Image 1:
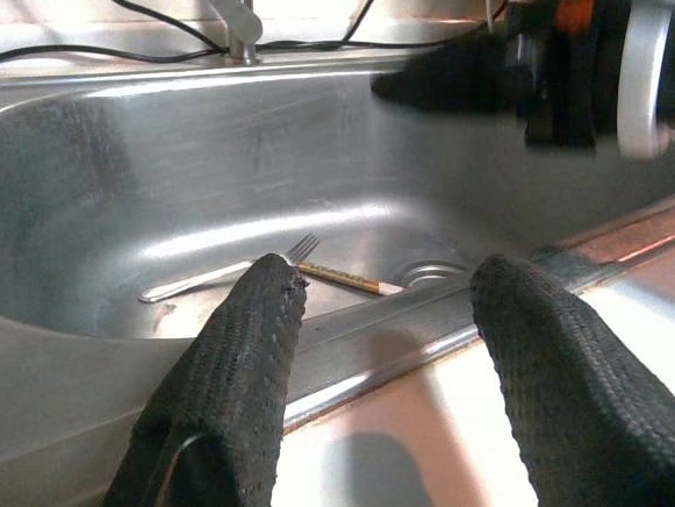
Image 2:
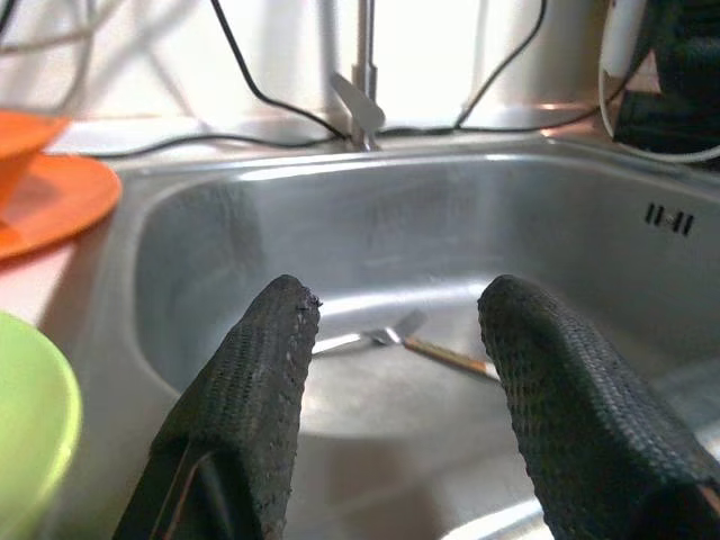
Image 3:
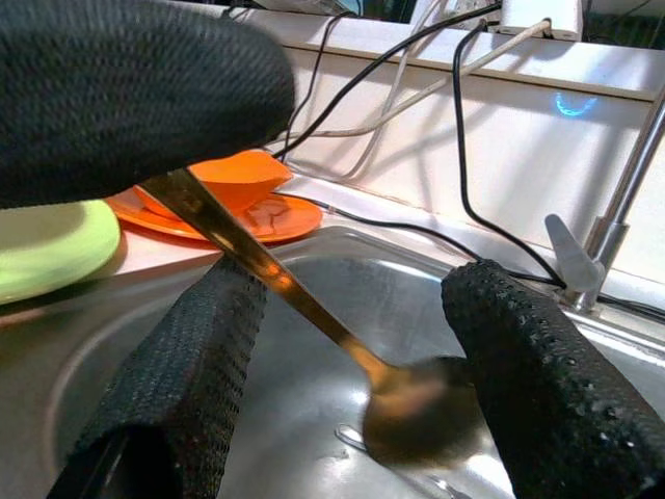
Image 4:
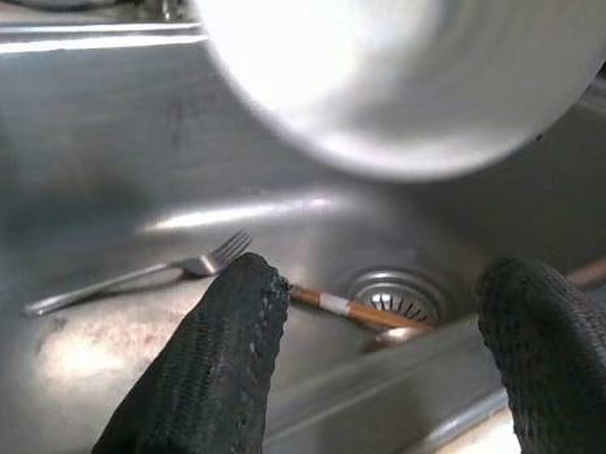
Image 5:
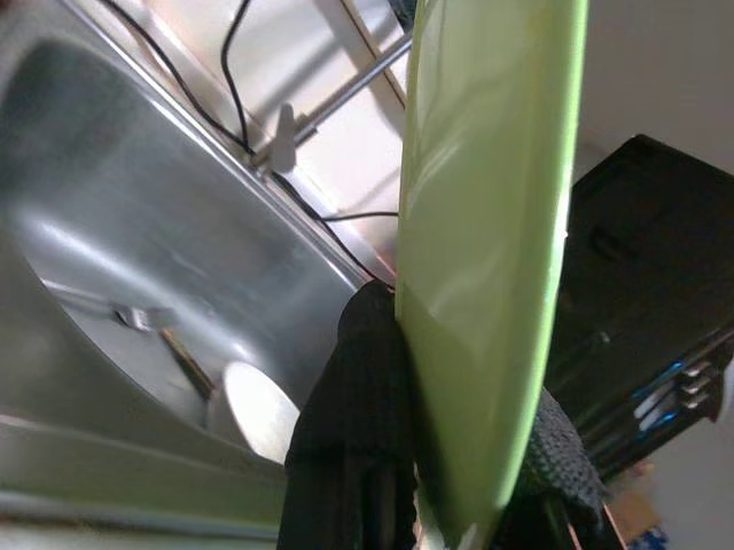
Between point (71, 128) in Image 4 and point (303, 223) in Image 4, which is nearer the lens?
point (71, 128) in Image 4
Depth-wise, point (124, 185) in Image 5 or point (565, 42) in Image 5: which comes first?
point (565, 42) in Image 5
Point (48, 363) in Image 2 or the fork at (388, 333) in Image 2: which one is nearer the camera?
point (48, 363) in Image 2
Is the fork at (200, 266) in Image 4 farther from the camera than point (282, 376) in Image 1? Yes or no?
yes
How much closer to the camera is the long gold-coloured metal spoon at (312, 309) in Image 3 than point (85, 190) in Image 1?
29.4 cm
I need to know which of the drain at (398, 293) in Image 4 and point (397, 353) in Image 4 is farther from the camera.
the drain at (398, 293) in Image 4
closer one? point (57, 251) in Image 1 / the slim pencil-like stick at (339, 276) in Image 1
point (57, 251) in Image 1
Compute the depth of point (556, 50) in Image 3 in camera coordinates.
40.7 cm
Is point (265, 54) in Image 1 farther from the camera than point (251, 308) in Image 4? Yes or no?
yes
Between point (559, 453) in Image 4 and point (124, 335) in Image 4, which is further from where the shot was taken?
point (124, 335) in Image 4
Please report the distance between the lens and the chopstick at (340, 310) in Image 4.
44.9 cm
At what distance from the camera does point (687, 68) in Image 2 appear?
47.6 cm
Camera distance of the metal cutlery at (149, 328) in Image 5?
48.8 cm
